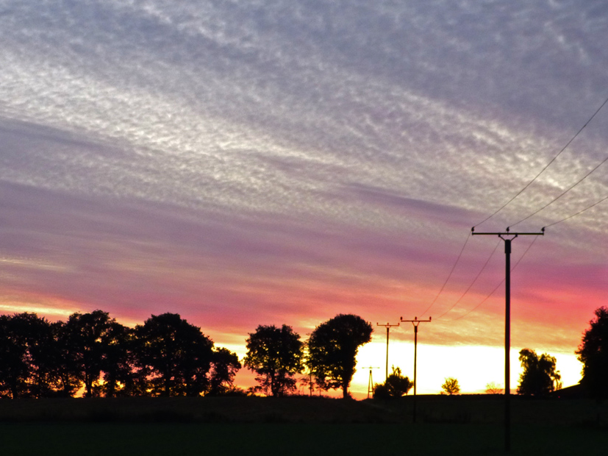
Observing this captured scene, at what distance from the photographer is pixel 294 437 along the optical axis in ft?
205

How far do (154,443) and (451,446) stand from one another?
21.4 m

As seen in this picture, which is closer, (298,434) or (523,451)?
(523,451)

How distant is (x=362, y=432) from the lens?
2698 inches

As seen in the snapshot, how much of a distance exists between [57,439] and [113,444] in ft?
22.9

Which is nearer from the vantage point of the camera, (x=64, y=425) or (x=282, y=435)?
(x=282, y=435)

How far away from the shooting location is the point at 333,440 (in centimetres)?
5908

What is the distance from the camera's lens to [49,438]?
58.0 meters

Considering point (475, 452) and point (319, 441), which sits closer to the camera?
point (475, 452)

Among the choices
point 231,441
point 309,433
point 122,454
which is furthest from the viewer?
point 309,433

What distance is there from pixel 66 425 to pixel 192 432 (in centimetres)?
1843

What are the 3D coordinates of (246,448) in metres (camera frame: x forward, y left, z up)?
(50.15, 3.88, -14.87)

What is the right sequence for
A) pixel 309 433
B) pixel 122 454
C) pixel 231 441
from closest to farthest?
pixel 122 454 → pixel 231 441 → pixel 309 433

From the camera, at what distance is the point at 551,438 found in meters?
62.8

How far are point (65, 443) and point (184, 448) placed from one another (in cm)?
968

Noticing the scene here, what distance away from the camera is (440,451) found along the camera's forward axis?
158 ft

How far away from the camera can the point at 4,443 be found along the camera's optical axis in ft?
172

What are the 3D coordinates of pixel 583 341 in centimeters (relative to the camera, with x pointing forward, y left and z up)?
(7658, -2838, -1154)

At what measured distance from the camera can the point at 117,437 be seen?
61193 millimetres

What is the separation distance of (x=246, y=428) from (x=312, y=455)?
103 feet

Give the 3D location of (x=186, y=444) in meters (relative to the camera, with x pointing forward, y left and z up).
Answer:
(53.32, 8.48, -15.59)

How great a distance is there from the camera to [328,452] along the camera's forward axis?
156 feet

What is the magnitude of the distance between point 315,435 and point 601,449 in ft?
79.8
